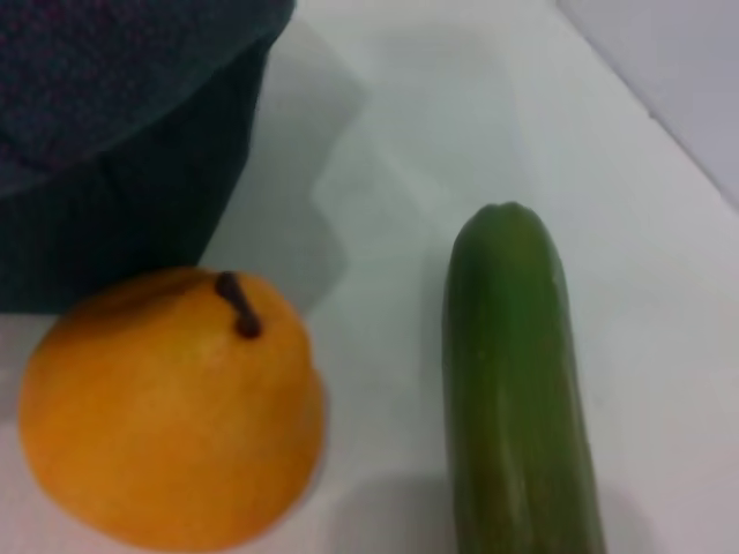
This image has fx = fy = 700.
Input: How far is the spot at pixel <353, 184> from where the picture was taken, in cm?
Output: 27.8 cm.
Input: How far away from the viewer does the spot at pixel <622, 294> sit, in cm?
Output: The camera is 28.5 cm from the spot at pixel <622, 294>.
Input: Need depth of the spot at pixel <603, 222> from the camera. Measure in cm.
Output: 30.5 cm, roughly.
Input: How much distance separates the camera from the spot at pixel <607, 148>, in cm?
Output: Looks like 33.1 cm.
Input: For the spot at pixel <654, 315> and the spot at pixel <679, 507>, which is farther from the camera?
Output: The spot at pixel <654, 315> is deeper.
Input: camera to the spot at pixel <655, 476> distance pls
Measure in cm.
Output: The camera is 24.4 cm from the spot at pixel <655, 476>.
